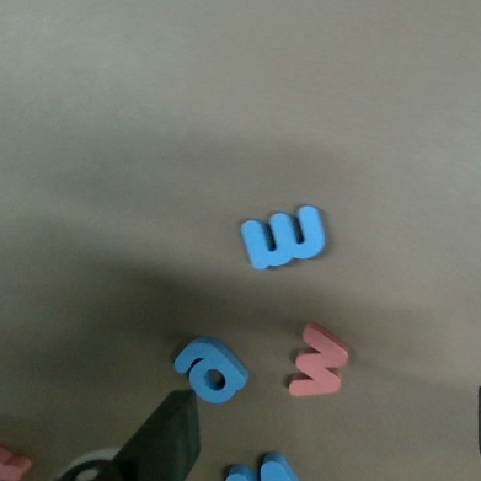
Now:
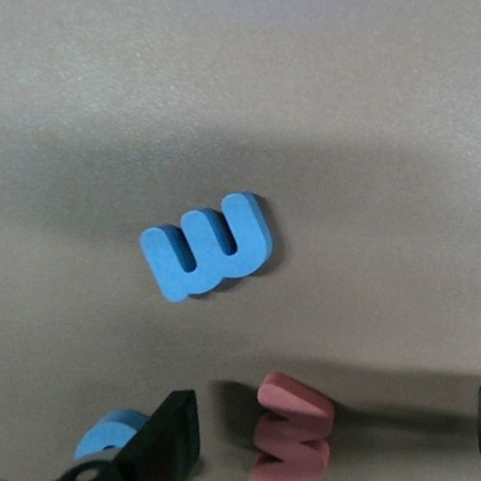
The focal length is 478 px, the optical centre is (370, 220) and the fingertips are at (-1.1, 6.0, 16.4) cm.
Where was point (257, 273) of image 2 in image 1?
[313, 257]
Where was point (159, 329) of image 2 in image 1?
[241, 285]
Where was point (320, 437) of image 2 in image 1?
[340, 366]
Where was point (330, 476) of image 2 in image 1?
[345, 392]
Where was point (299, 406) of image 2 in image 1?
[328, 345]
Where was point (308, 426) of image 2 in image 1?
[333, 358]
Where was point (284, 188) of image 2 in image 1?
[336, 205]
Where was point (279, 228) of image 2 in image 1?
[331, 230]
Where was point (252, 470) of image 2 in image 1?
[291, 382]
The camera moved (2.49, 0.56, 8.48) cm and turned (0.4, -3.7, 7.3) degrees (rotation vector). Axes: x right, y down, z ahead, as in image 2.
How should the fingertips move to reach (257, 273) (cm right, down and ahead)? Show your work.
Same point in image 1: (313, 257)
Lens distortion: small
Corrected for the turn = (313, 257) rotated by (-0.4, 3.7, -7.3) degrees = (349, 265)
Parallax in x = 349 - 257 = 92 px
Pixels from centre = 349 - 370 = -21 px
Depth = (focal length × move right - pixels from centre × move ahead) / parallax = (478 × 2.49 - (-21) × 8.48) / 92 = (1190.22 - (-178.08)) / 92 = 1368.3 / 92 = 14.9 cm
Right of the camera = (x - centre x) × depth / focal length = (257 - 370) × 14.9 / 478 = -3.5 cm
Down from the camera = (y - centre y) × depth / focal length = (273 - 220) × 14.9 / 478 = 1.7 cm
From the fingertips = (right, down, depth) - fingertips = (-3.5, 1.7, 14.9) - (-1.1, 6.0, 16.4) = (-2.4, -4.3, -1.5) cm
Is that point where the fingertips would close? no
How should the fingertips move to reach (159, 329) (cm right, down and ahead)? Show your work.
Same point in image 1: (241, 285)
Lens distortion: small
Corrected for the turn = (241, 285) rotated by (-0.4, 3.7, -7.3) degrees = (283, 301)
Parallax in x = 283 - 159 = 124 px
Pixels from centre = 283 - 370 = -87 px
Depth = (focal length × move right - pixels from centre × move ahead) / parallax = (478 × 2.49 - (-87) × 8.48) / 124 = (1190.22 - (-737.76)) / 124 = 1927.98 / 124 = 15.5 cm
Right of the camera = (x - centre x) × depth / focal length = (159 - 370) × 15.5 / 478 = -6.8 cm
Down from the camera = (y - centre y) × depth / focal length = (329 - 220) × 15.5 / 478 = 3.5 cm
From the fingertips = (right, down, depth) - fingertips = (-6.8, 3.5, 15.5) - (-1.1, 6.0, 16.4) = (-5.7, -2.5, -0.9) cm
Is that point where the fingertips would close? no
